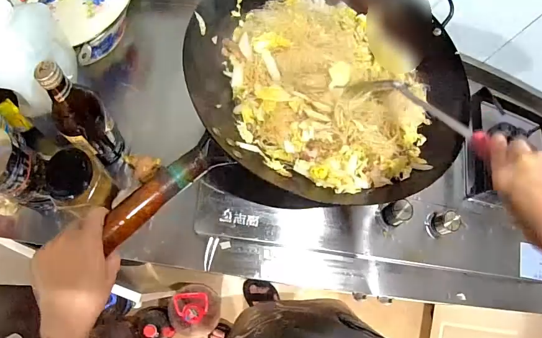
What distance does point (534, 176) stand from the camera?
0.237 metres

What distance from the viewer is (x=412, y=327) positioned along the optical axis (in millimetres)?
1303

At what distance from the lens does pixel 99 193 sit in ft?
1.600

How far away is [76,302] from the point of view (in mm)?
281

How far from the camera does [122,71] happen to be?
0.664 meters

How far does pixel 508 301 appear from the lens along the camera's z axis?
0.610 m

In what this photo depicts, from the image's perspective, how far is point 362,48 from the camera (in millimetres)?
552

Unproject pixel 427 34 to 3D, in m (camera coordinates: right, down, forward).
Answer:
(0.241, -0.225, 0.547)

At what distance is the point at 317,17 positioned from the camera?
54.0cm

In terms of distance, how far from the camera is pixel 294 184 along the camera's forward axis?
45.6 cm
